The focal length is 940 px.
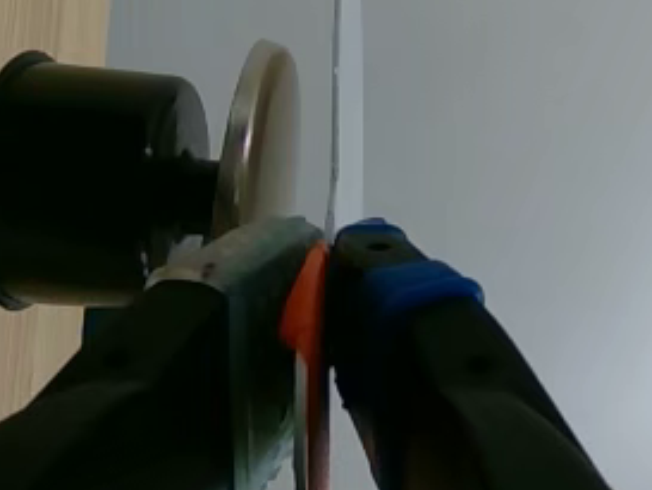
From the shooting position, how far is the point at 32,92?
134 millimetres

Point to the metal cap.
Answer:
[263, 132]

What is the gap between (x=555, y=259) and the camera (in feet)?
4.904

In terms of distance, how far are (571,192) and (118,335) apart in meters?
1.330

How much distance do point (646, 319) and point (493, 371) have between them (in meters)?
1.609

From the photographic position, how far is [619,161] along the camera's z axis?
130.3 centimetres

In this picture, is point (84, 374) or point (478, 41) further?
point (478, 41)

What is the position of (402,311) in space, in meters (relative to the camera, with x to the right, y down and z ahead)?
(0.008, 0.007, 0.101)

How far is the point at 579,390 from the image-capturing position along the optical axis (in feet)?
5.937

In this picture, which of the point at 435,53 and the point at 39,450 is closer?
the point at 39,450

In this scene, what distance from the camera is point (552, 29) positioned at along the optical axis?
3.729ft

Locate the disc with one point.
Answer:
[347,72]

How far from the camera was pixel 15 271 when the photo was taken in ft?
0.451

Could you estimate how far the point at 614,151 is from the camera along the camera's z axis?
1.291 metres

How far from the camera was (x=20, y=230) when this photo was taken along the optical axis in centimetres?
13.4

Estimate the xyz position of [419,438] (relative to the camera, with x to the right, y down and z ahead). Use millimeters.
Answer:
(10, 20, 95)

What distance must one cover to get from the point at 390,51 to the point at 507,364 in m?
1.128

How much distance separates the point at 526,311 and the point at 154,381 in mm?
1572
